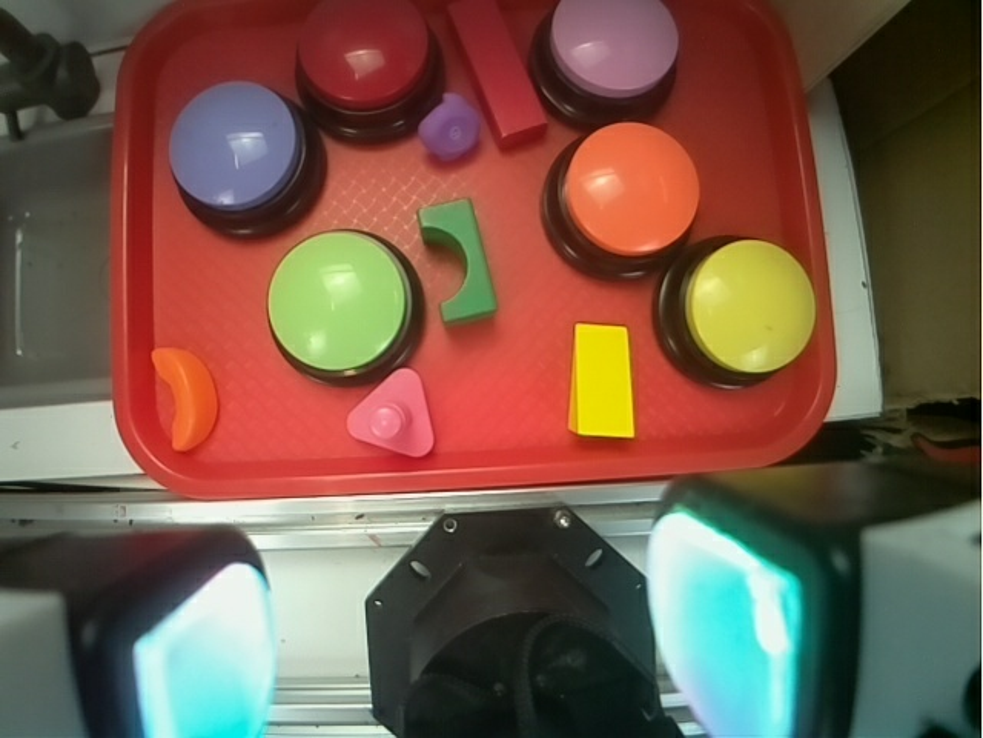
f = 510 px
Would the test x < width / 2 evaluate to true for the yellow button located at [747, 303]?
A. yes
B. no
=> B
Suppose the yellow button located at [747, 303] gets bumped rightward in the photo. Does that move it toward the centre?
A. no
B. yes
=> A
